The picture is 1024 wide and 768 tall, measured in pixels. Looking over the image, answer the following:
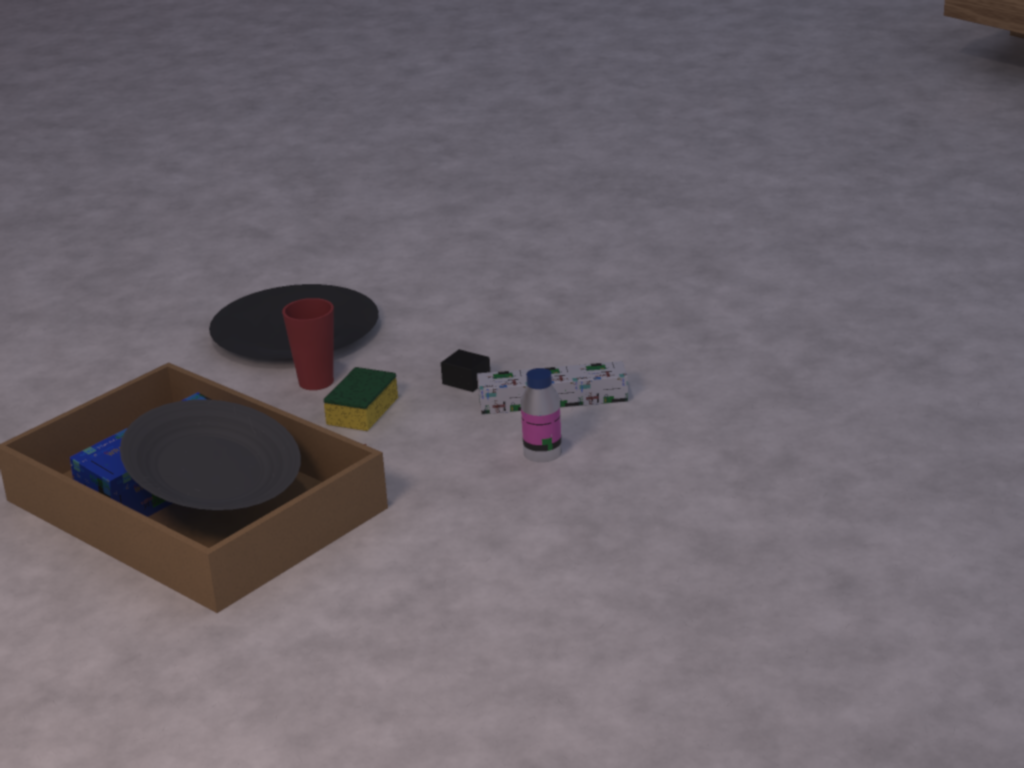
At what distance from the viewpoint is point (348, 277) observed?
265.5 centimetres

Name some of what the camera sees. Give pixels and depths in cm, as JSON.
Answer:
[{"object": "plate", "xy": [264, 322], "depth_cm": 252.5}, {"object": "bottle", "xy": [541, 417], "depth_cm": 212.8}]

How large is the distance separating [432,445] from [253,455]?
236 millimetres

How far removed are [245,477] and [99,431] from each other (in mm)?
263

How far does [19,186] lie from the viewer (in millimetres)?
3047

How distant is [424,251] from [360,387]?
0.50 m

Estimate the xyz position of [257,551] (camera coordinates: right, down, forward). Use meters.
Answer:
(-0.273, 0.180, 1.936)

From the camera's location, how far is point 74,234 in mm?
2850

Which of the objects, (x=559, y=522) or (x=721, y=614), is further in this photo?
(x=559, y=522)

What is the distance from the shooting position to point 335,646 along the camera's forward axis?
1852 mm

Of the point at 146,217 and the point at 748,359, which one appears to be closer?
the point at 748,359

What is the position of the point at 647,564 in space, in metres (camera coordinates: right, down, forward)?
(0.147, 0.196, 1.956)

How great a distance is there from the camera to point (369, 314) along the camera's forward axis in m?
2.51

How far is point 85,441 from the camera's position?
2.20m

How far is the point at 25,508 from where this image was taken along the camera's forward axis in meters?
2.12

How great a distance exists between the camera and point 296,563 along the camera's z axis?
1989 mm

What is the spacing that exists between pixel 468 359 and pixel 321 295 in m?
0.34
